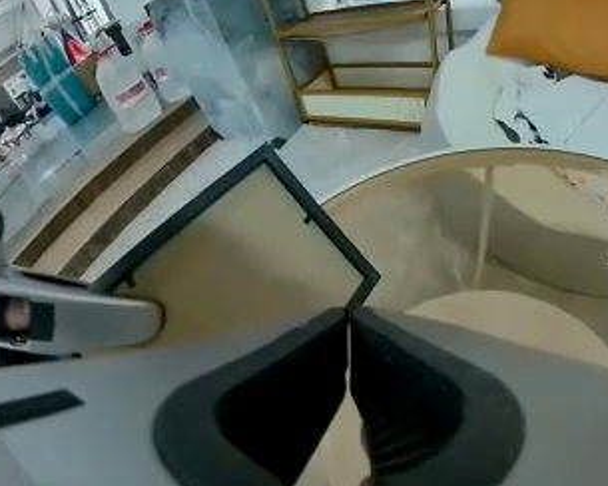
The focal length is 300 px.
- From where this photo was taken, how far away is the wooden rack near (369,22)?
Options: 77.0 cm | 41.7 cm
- 77.0 cm
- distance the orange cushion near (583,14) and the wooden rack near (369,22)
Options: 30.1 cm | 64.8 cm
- 64.8 cm
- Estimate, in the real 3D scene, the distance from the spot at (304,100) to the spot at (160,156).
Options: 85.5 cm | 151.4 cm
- 85.5 cm
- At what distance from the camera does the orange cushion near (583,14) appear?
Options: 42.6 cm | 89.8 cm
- 42.6 cm
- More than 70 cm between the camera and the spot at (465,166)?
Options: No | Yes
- No
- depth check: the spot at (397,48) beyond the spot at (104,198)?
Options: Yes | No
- No
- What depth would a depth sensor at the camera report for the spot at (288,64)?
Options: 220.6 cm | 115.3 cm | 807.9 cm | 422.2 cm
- 115.3 cm
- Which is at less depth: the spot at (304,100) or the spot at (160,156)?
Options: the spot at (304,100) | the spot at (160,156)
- the spot at (304,100)
